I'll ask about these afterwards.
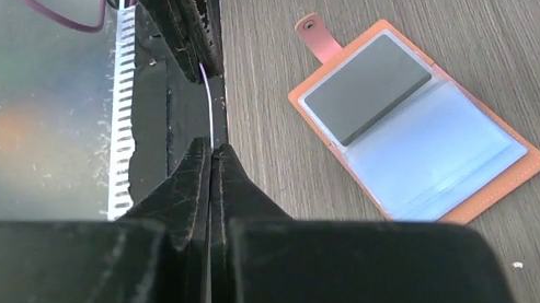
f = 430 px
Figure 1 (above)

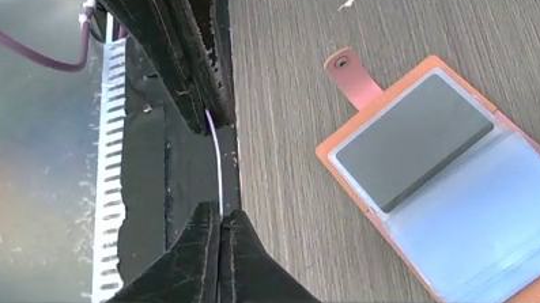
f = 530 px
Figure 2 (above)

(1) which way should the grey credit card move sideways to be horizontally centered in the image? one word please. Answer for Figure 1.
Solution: Left.
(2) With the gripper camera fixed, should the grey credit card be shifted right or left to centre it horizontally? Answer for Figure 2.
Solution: Left.
